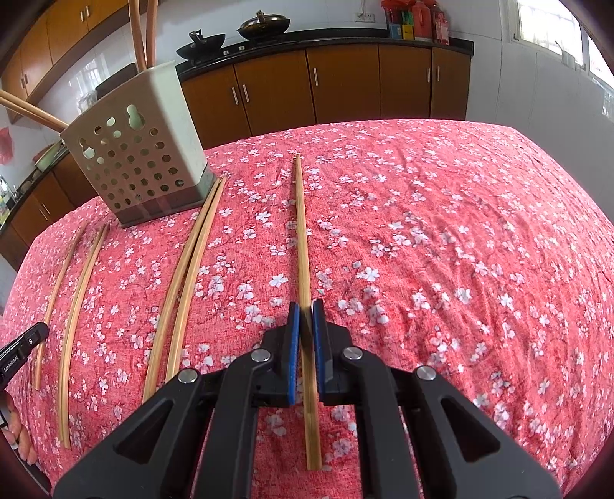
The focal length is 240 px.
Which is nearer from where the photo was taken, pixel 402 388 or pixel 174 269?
pixel 402 388

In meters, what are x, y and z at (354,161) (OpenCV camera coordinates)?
(0.048, -0.089, 0.223)

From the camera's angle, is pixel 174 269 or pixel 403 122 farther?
pixel 403 122

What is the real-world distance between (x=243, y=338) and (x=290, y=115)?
128.2cm

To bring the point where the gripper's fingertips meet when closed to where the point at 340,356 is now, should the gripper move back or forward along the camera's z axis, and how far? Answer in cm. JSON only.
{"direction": "back", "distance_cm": 5.4}

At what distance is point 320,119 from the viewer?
1.188 metres

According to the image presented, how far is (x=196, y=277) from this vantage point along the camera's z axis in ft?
0.497

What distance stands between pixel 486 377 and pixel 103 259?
0.328m

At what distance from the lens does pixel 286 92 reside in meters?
1.033

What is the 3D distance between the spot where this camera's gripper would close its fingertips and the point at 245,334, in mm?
37

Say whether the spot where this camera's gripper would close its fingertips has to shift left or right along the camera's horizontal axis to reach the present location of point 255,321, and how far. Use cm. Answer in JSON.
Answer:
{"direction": "left", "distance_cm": 2.9}

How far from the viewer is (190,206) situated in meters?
0.206

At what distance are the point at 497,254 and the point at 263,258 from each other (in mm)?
166

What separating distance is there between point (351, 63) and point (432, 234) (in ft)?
4.159

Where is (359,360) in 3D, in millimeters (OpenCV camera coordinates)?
(18, 37, 72)

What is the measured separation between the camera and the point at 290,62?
2.987 feet

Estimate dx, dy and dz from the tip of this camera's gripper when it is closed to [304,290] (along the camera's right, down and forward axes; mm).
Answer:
(-2, -14, 2)

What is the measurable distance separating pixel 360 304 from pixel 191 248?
5.08 inches

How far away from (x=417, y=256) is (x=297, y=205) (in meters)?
0.097

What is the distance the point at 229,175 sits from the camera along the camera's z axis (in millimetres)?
235

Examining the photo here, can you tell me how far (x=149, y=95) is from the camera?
0.386ft

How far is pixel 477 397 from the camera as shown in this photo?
0.252 feet

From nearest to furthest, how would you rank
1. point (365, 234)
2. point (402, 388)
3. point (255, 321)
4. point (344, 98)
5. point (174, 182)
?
point (402, 388) < point (255, 321) < point (365, 234) < point (174, 182) < point (344, 98)

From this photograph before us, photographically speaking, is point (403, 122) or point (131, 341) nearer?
point (131, 341)

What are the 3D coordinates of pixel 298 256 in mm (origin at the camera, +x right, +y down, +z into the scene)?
(-5, 5, 148)

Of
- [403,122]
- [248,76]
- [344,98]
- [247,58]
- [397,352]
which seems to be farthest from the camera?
[344,98]

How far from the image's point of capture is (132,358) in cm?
11.3
